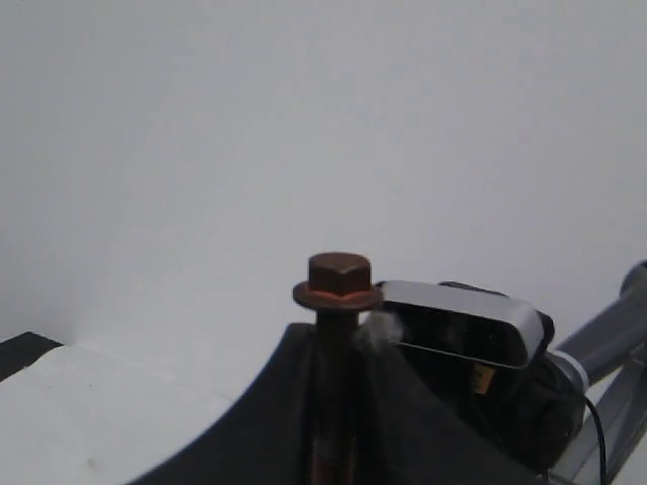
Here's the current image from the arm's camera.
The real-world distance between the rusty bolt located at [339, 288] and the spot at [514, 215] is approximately 562 mm.
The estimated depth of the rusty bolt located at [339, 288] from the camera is 101 mm.
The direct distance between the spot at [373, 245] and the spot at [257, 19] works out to 323 mm.
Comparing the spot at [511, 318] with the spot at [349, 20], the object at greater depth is the spot at [349, 20].
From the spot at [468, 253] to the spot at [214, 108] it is 381 mm.
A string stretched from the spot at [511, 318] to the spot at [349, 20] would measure 487 mm.
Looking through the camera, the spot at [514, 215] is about 614 mm away.
